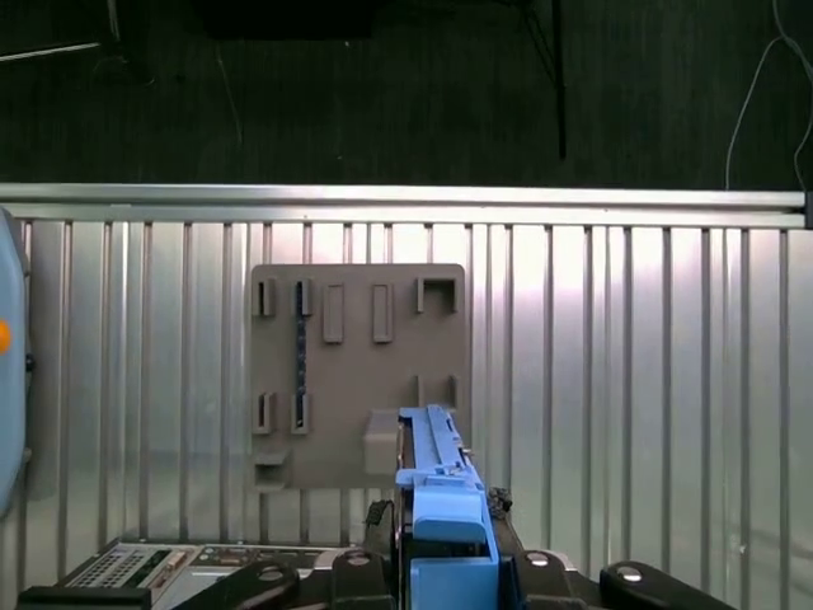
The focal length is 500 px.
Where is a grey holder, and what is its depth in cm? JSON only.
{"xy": [356, 369], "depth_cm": 48.1}
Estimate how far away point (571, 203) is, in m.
0.496
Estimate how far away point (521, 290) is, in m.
0.495
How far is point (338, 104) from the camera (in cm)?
128.8
